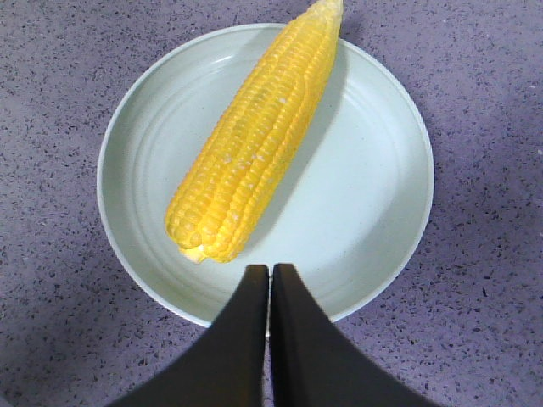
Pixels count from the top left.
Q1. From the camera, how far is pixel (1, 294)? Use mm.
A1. 253mm

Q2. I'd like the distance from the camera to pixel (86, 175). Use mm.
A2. 276mm

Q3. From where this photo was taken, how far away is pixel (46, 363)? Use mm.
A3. 240mm

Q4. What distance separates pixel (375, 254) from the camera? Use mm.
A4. 240mm

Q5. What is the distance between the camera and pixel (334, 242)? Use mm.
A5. 252mm

